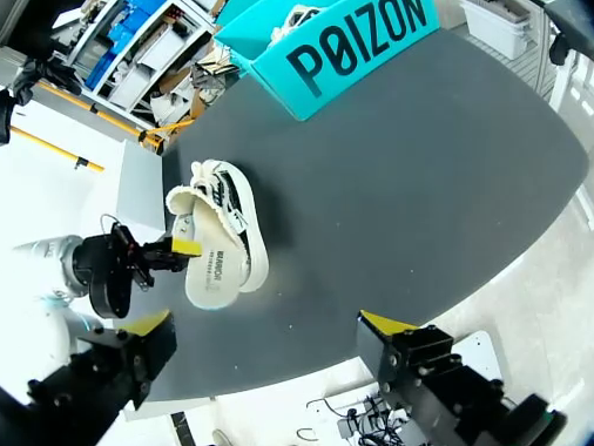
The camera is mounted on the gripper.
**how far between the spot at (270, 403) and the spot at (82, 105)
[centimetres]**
252.4 cm

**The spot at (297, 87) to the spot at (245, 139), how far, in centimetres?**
17.7 cm

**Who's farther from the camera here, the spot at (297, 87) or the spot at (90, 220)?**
The spot at (90, 220)

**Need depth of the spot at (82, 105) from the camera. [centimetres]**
127.0 cm

